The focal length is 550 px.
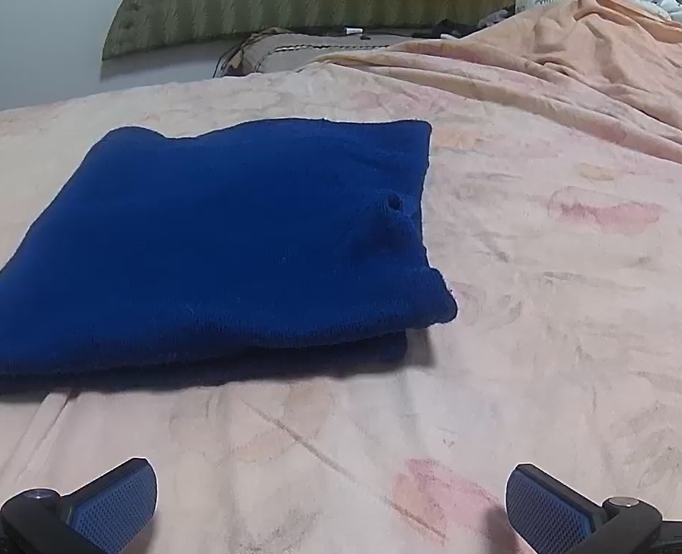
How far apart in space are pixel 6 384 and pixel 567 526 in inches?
8.56

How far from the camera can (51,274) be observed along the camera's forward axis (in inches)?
9.02

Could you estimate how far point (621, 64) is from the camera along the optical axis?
0.581 m

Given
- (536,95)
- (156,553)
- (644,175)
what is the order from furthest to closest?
(536,95) > (644,175) > (156,553)

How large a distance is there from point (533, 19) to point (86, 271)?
752mm

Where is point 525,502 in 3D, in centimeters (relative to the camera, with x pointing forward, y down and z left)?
(11.6, 5.2, -4.4)

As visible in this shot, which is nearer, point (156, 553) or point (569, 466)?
point (156, 553)

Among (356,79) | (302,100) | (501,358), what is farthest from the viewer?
(356,79)

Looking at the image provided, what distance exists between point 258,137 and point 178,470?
249mm

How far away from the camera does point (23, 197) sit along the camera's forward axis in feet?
1.264

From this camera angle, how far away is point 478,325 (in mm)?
228

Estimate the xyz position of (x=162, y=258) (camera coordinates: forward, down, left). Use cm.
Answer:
(24.2, -0.9, 8.2)

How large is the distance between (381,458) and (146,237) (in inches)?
6.31

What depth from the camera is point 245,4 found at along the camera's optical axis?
134.2 centimetres

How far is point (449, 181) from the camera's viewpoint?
0.359 m

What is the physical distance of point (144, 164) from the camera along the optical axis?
1.058 feet

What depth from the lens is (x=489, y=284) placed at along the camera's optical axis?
0.254 meters

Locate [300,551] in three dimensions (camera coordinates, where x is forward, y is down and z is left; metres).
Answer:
(0.140, 0.077, 0.012)

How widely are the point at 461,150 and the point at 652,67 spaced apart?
1.296 ft

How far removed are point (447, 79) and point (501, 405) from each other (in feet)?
1.558

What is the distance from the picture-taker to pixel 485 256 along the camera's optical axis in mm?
277

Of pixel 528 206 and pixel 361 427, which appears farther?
pixel 528 206

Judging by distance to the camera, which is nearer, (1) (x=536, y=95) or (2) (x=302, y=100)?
(1) (x=536, y=95)
